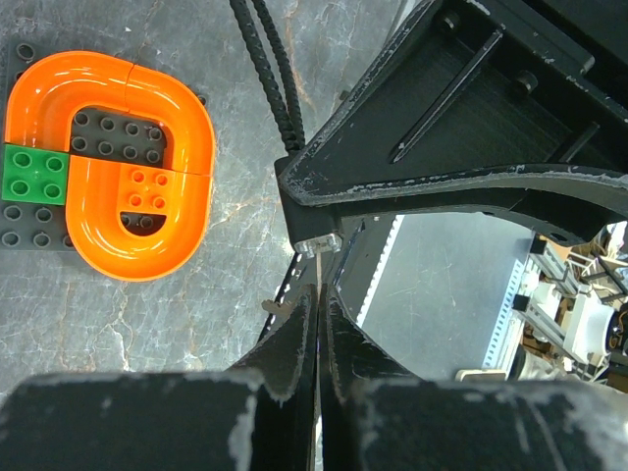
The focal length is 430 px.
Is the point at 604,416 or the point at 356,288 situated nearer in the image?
the point at 604,416

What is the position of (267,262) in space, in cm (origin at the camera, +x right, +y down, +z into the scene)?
(-4.3, 2.5, 40.0)

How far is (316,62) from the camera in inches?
16.12

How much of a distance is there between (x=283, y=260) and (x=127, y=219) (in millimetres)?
156

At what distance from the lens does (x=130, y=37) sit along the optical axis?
30.0 cm

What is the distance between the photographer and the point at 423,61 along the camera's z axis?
0.446ft

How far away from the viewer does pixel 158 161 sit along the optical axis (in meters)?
0.311

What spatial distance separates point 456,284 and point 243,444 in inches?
25.03

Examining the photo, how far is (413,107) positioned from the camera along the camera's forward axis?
136 mm

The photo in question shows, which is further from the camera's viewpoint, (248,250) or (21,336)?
(248,250)

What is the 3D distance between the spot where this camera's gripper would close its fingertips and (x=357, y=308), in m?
0.349

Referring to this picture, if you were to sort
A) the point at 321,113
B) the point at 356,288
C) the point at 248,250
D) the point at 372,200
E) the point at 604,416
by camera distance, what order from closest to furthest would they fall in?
1. the point at 604,416
2. the point at 372,200
3. the point at 248,250
4. the point at 321,113
5. the point at 356,288

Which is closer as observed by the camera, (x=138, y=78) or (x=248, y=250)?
(x=138, y=78)

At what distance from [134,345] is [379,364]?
29.8 centimetres

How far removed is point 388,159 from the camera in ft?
0.447

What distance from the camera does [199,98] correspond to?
12.86 inches

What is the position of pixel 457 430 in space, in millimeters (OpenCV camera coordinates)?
(11, 14, 31)

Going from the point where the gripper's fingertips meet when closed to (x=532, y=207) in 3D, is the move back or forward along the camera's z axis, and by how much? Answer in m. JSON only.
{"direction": "forward", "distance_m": 0.018}

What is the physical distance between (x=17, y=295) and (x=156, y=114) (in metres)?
0.149

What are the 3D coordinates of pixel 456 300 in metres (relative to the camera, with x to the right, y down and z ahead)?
(0.215, 0.098, 0.633)

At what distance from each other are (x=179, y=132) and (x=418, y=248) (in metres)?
0.353

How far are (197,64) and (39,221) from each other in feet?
0.534

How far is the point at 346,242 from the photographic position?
0.464 meters

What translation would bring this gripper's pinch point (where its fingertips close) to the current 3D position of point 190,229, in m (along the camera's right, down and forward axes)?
(-0.093, -0.024, 0.169)

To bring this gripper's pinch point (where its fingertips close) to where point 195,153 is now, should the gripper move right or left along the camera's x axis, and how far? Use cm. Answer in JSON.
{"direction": "left", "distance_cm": 8.8}

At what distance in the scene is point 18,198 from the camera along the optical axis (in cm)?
24.5

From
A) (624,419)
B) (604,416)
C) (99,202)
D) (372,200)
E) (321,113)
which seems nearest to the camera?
(604,416)
